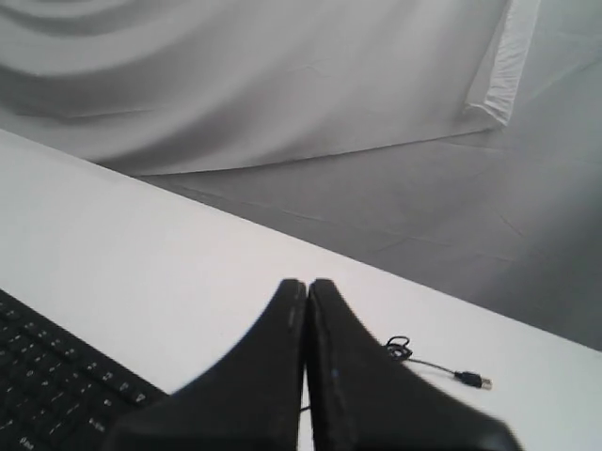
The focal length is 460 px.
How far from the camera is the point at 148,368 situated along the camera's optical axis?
1.422 ft

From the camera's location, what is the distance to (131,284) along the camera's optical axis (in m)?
0.546

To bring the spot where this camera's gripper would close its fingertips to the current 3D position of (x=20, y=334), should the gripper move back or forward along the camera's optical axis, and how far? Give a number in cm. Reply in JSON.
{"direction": "forward", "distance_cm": 30.1}

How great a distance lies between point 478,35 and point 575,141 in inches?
9.60

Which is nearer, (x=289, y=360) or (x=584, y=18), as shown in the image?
(x=289, y=360)

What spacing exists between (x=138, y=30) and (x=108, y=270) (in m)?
0.682

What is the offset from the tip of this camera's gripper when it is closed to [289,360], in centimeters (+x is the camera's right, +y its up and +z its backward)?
(-0.3, 0.9, 4.4)

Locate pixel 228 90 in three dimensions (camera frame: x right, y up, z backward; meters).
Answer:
(-0.157, 0.252, -1.004)

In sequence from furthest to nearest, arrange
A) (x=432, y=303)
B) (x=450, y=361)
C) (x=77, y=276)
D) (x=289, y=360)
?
(x=432, y=303), (x=77, y=276), (x=450, y=361), (x=289, y=360)

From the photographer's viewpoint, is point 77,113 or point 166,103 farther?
point 77,113

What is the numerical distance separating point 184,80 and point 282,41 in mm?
252

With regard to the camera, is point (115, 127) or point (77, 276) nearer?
point (77, 276)

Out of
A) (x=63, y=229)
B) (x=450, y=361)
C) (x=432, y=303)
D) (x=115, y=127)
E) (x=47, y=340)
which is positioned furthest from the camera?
(x=115, y=127)

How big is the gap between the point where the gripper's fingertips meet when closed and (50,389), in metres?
0.342

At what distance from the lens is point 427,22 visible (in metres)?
0.821

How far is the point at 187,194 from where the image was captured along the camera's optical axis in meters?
1.160

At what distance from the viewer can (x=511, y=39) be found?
0.782 metres

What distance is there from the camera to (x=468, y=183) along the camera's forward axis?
882 millimetres

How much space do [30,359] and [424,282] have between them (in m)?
0.754

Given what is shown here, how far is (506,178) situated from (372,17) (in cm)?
38.3

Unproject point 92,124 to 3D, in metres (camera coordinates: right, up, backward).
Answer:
(-0.529, 0.210, -1.189)

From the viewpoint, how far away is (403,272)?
0.987m

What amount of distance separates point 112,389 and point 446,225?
70.4 centimetres

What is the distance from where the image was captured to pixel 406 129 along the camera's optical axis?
2.940 feet

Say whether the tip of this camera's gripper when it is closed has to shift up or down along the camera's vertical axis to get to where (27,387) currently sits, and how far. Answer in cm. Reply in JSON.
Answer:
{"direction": "down", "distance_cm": 11.0}

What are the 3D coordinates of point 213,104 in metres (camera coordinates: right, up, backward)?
(-0.193, 0.227, -1.027)

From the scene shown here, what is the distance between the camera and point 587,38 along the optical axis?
0.743 m
